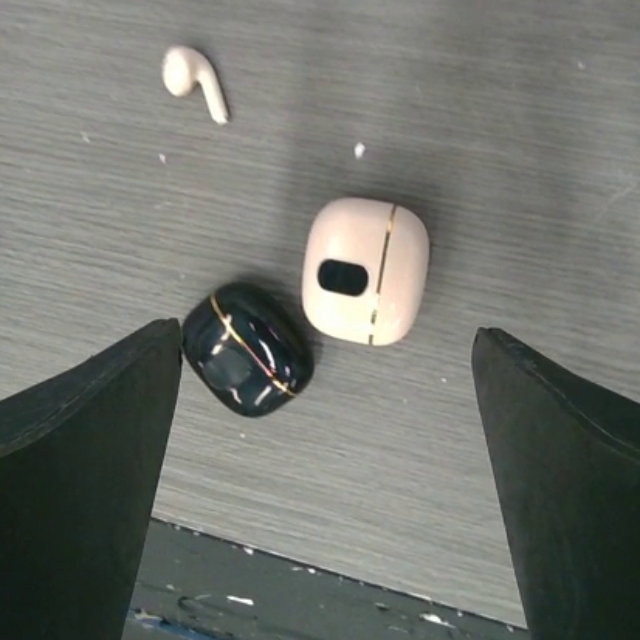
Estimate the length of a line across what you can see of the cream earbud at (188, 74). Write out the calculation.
True size ≈ 2.5 cm
Opposite edges: (165, 60), (224, 97)
Apparent size = sqrt((224 - 165)^2 + (97 - 60)^2) = 70 px
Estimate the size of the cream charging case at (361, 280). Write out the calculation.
True size ≈ 5.1 cm
Opposite edges: (350, 340), (378, 201)
Apparent size = sqrt((378 - 350)^2 + (340 - 201)^2) = 142 px
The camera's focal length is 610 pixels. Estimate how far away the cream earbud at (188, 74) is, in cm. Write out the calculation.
Distance = focal length * true size / apparent size = 610 * 2.5 / 70 = 21.8 cm
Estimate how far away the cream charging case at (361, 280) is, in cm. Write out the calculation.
Distance = focal length * true size / apparent size = 610 * 5.1 / 142 = 21.9 cm
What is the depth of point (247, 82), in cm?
23.0
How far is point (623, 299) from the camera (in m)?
0.222
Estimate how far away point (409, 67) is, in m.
0.217
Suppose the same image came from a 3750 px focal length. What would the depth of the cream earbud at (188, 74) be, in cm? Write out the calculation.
Distance = focal length * true size / apparent size = 3750 * 2.5 / 70 = 133.9 cm
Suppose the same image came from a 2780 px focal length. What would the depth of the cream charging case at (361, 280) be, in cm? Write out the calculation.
Distance = focal length * true size / apparent size = 2780 * 5.1 / 142 = 99.8 cm
